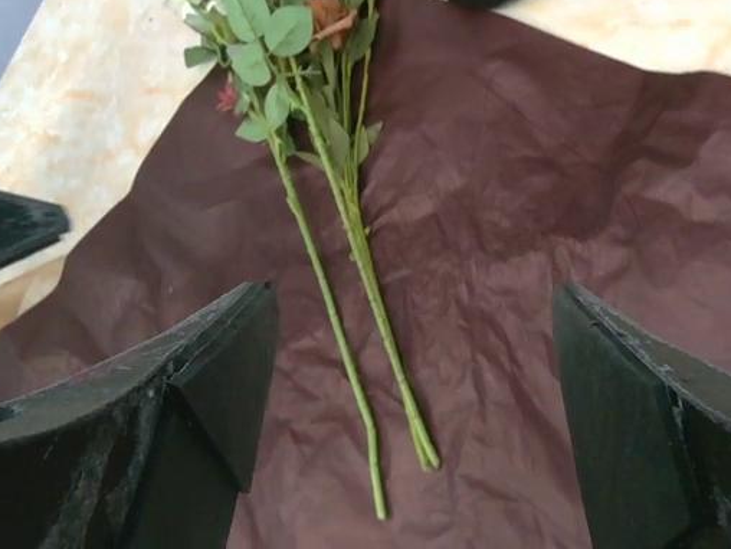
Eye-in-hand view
Query: Which way is the green stem at x=275, y=141 from the fingertips, left or right, and how far (cm)? Tell me briefly.
Result: About 10.7 cm left, I think.
Query: Along the gripper's pointing direction, how far is the fingertip plane from the green stem at x=275, y=141 (cm)? Tell me briefly.
Result: About 25.5 cm, forward only.
